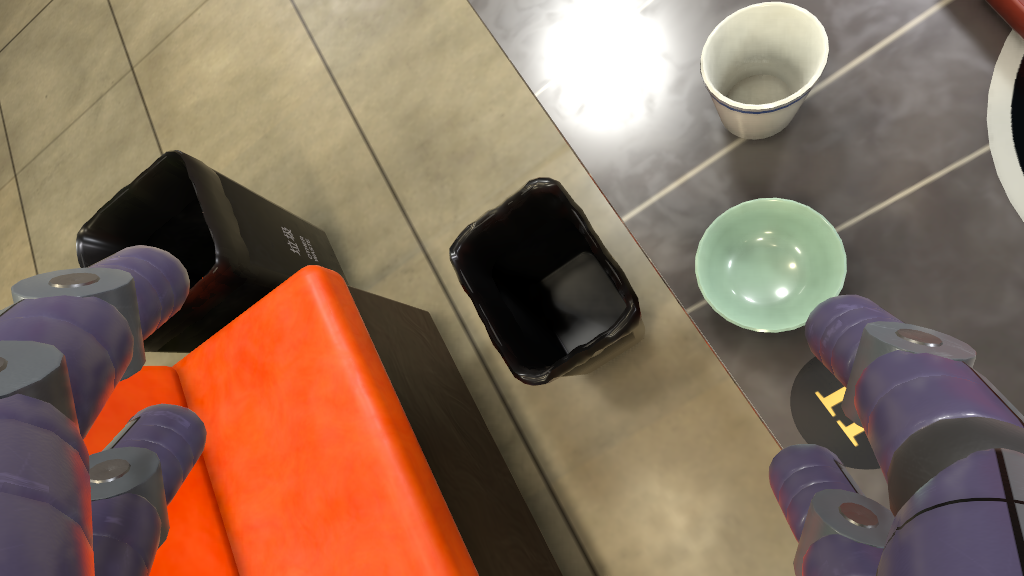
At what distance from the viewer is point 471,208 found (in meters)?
1.33

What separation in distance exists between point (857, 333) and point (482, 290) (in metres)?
0.84

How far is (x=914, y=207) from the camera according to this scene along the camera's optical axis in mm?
349

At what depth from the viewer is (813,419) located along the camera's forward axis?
345 mm

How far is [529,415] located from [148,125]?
60.93 inches

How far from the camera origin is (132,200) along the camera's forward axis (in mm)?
1132

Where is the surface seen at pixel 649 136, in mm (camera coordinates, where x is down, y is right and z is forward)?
(-111, 101, 418)

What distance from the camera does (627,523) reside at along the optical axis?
1.07m

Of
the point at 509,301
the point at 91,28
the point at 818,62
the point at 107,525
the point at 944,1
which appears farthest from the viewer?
the point at 91,28

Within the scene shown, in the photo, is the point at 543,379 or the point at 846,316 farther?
the point at 543,379

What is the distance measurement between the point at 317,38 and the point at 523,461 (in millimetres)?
1289

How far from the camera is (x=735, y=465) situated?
102.8cm

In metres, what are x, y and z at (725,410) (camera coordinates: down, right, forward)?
(0.227, 0.395, 1.052)

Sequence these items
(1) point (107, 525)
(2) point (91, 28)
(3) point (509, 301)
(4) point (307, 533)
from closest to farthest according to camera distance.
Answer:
1. (1) point (107, 525)
2. (4) point (307, 533)
3. (3) point (509, 301)
4. (2) point (91, 28)

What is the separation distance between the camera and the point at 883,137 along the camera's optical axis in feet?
1.19

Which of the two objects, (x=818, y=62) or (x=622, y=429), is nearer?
(x=818, y=62)

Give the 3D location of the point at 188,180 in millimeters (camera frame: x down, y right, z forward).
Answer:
(-218, -656, 1152)

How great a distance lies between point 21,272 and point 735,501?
223.9cm

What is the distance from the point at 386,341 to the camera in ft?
3.32

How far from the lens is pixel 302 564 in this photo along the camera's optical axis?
78.3cm

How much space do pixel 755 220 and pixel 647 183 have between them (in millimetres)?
81

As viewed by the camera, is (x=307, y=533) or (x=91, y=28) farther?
(x=91, y=28)

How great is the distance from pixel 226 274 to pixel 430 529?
1.924 ft
